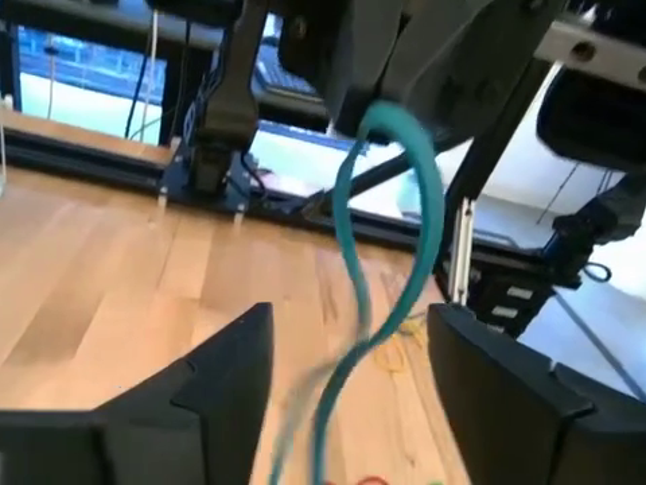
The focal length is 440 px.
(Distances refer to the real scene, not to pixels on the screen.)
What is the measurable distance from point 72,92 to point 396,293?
2.27 m

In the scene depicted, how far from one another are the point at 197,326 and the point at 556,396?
40.4cm

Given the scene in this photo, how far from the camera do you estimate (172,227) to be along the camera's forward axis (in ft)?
1.82

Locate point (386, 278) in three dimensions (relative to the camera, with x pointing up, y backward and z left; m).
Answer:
(-0.050, -0.619, -0.089)

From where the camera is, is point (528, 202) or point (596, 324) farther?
point (528, 202)

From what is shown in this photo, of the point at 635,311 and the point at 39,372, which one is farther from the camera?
the point at 635,311

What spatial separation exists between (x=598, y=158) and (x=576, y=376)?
114 mm

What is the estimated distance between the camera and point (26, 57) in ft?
6.63

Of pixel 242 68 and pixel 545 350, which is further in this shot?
pixel 545 350

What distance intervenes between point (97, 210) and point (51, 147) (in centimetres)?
15.2

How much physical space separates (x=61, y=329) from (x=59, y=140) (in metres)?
0.36

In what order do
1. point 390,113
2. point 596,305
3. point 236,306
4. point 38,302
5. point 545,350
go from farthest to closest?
point 596,305, point 545,350, point 236,306, point 38,302, point 390,113

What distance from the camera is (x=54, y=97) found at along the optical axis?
2.06 m

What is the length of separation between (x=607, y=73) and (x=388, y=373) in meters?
0.38

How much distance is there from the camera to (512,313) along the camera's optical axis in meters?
0.77

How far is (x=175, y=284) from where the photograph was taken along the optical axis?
46.8 cm

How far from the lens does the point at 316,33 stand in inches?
5.22

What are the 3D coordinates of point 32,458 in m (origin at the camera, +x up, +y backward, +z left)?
(-0.018, -0.035, 0.024)

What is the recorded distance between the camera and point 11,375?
1.061ft

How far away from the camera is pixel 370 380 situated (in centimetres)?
44.5

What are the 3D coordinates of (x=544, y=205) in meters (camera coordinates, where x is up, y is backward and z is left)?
(0.286, -3.463, -1.705)

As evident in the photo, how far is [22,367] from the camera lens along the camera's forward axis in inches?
13.05

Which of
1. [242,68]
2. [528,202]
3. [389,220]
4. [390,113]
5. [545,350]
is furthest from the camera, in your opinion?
[528,202]
